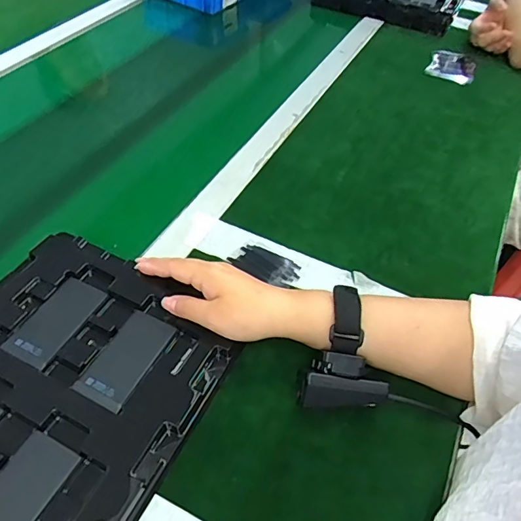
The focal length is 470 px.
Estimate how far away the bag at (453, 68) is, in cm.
88.0
